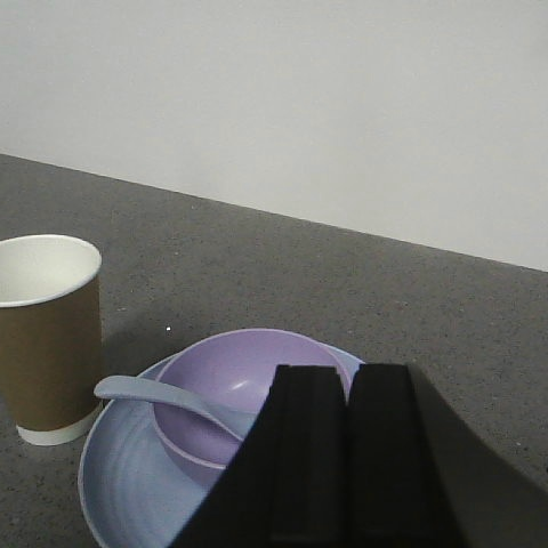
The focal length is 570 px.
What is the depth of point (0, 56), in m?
0.802
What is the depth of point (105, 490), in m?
0.353
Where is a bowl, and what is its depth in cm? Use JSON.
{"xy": [228, 368], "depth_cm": 42.7}
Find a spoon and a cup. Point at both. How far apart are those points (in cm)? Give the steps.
Spoon: at (117, 387), depth ~ 35.0 cm
Cup: at (41, 322), depth ~ 34.5 cm
Difference in the image plane ~ 5.9 cm
Depth difference = 35.0 - 34.5 = 0.5 cm
Distance = sqrt(difference in the image plane**2 + depth difference**2) = sqrt(5.9**2 + 0.5**2) = 5.9 cm
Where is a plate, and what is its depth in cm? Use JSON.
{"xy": [137, 499], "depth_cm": 35.7}
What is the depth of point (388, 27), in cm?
61.7
